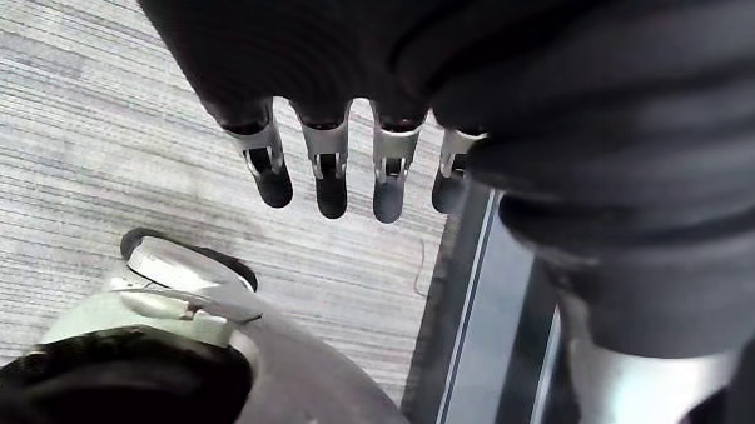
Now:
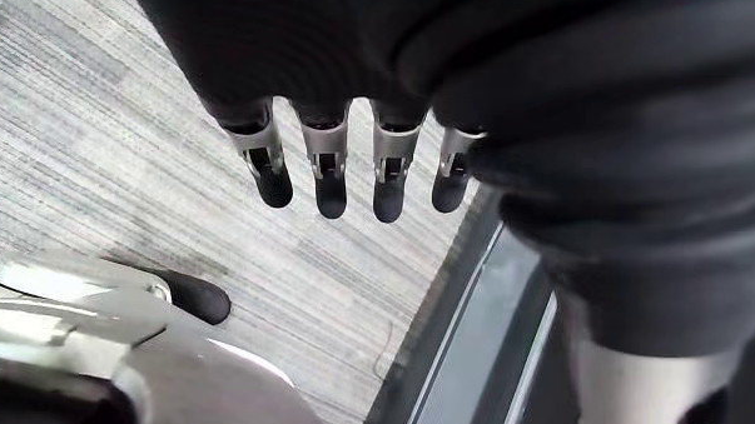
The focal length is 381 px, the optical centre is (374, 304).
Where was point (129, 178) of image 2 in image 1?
[129, 173]
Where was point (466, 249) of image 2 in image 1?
hidden
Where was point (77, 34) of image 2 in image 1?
[20, 38]
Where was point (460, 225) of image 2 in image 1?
hidden
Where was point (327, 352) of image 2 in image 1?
[366, 285]
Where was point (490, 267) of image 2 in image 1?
hidden
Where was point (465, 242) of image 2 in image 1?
hidden
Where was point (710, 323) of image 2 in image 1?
on the gripper
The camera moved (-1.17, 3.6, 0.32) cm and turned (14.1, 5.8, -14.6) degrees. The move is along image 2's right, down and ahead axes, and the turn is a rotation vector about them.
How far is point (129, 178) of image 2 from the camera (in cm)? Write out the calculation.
Same point in image 1: (129, 173)
Lens distortion: small
Without the rotation = (129, 173) rotated by (-14.1, -5.8, 14.6) degrees = (122, 205)
Parallax in y = 205 - 178 = 27 px
Pixels from centre = 205 - 304 = -99 px
Depth = (focal length · move down - pixels from centre · move ahead) / parallax = (381 · 3.6 - (-99) · 0.32) / 27 = (1371.6 - (-31.68)) / 27 = 1403.28 / 27 = 52.0 cm
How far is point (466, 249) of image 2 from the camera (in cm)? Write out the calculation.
Same point in image 1: hidden, so can't triangulate
Estimated depth ≈ 73.7 cm
